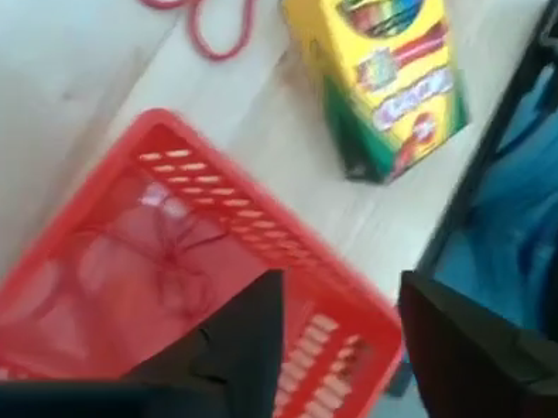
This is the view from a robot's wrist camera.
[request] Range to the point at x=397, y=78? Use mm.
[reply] 211mm
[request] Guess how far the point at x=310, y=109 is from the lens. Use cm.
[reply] 22.3cm
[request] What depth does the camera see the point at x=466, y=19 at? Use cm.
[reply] 26.8cm
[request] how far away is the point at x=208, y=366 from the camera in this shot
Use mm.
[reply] 63mm
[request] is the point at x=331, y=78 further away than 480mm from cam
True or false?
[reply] false
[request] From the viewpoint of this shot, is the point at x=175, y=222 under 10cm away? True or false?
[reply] false
